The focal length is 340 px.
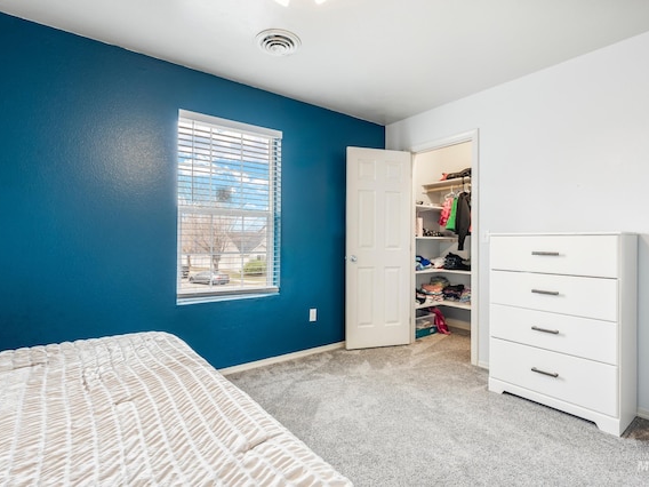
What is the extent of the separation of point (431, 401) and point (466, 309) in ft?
6.83

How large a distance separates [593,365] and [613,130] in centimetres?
154

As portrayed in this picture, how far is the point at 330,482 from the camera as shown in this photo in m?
0.68

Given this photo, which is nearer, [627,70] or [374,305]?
[627,70]

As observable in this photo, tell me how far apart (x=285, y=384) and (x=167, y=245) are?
1362 millimetres

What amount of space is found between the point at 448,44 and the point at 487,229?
152 cm

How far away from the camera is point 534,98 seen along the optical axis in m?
2.73

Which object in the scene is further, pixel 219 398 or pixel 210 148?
pixel 210 148

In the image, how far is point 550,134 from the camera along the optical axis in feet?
8.67

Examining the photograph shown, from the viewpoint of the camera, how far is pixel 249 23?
2089 millimetres

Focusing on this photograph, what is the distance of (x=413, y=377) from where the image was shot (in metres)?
2.74

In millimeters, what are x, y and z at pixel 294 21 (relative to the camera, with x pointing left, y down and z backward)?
(182, -1334, -2069)

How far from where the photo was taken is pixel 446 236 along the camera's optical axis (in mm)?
4430

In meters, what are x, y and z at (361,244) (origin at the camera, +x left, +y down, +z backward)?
(-0.37, 0.01, -3.47)

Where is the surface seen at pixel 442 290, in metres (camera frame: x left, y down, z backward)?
(-1.43, 0.58, -4.20)

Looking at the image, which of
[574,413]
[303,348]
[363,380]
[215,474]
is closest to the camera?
[215,474]

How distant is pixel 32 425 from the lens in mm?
900

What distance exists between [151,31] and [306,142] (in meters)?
1.50

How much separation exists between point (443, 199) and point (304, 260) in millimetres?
2300

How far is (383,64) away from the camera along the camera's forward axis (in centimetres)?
259

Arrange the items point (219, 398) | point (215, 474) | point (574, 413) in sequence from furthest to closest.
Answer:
point (574, 413)
point (219, 398)
point (215, 474)

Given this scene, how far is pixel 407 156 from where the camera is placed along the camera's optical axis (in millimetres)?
3652
